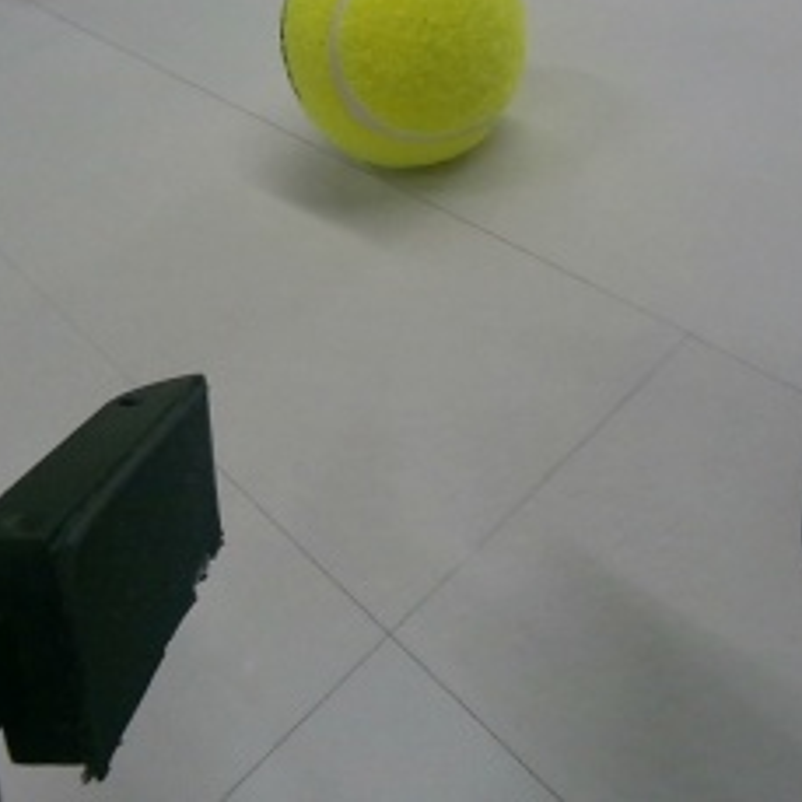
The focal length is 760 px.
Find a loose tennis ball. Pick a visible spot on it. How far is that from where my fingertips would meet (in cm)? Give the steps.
Where the fingertips would meet: pixel (500, 425), depth ~ 11.2 cm
Loose tennis ball: pixel (401, 57), depth ~ 18.2 cm
Ahead = object depth - fingertip depth = 18.2 - 11.2 = 7.0 cm
Right of the fingertips ~ -1.8 cm
Down from the fingertips ~ -8.4 cm
Total distance = sqrt(ahead**2 + right**2 + down**2) = sqrt(7.0**2 + (-1.8)**2 + (-8.4)**2) = 11.1 cm
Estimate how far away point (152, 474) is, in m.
0.078
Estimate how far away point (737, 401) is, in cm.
15.8
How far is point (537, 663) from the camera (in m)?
0.128
